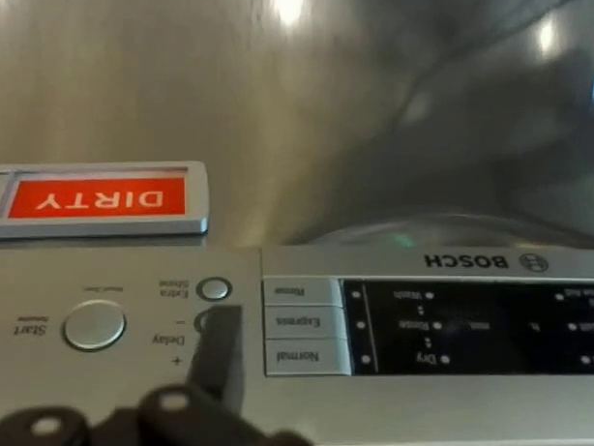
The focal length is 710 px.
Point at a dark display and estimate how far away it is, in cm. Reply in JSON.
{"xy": [486, 328], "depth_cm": 25.8}
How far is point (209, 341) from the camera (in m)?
0.139
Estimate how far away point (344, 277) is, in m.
0.271
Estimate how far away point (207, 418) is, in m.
0.112
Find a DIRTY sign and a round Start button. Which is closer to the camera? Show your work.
DIRTY sign: pixel (98, 200), depth ≈ 31.1 cm
Round Start button: pixel (93, 326), depth ≈ 24.3 cm
Depths: 24.3 < 31.1
Closer to the camera: round Start button
